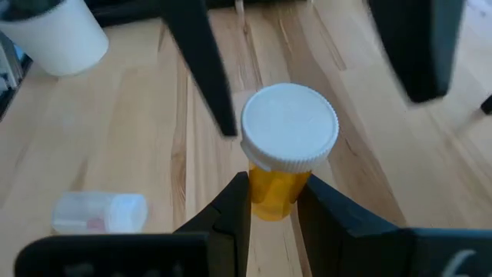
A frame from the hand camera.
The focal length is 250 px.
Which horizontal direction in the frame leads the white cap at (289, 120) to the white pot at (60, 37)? left
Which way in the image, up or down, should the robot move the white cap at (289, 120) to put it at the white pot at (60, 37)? up
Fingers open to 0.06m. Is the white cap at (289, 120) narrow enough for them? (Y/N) Y.
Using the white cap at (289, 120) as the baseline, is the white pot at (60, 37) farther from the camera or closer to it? farther
